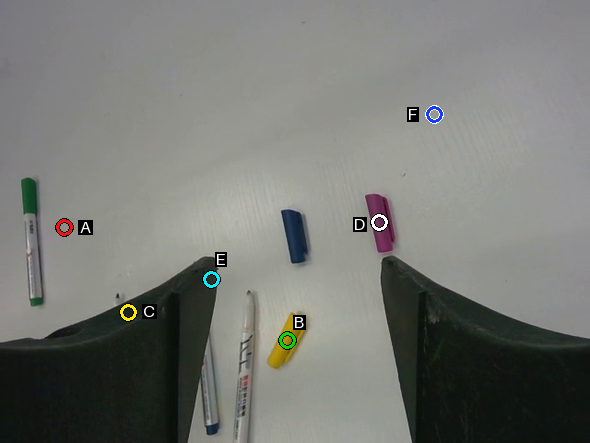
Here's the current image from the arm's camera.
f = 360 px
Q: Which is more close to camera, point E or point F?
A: point E
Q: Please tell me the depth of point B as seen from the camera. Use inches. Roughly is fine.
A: 10
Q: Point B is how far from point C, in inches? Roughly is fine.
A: 7
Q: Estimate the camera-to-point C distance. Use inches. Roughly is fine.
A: 4
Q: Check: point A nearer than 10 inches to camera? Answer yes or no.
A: no
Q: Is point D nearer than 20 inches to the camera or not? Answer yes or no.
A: yes
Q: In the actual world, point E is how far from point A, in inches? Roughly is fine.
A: 12
